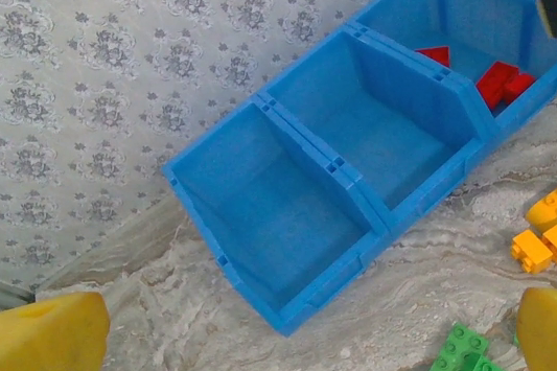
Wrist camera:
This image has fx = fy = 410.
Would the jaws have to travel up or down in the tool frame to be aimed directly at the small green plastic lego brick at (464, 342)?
Down
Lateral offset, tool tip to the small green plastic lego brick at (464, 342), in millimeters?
Right 143mm
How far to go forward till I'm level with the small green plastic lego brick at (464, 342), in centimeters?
About 19.7cm
